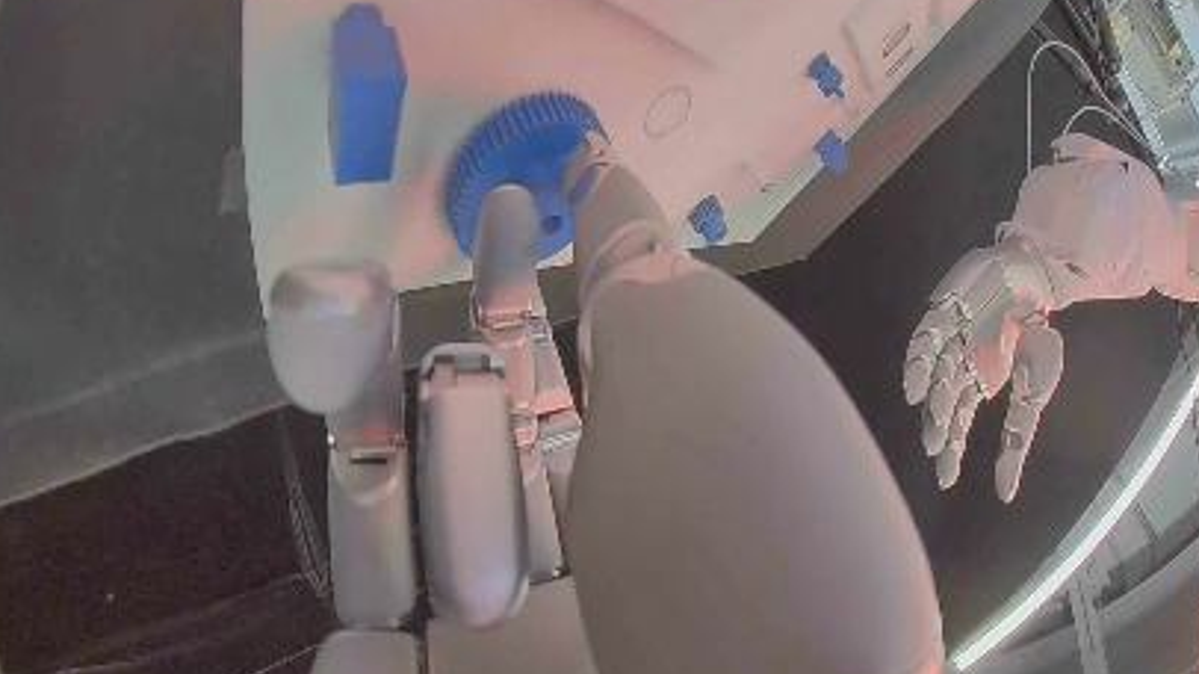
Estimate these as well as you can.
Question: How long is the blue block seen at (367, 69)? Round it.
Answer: The longest measurement of the blue block seen at (367, 69) is around 0.03 metres.

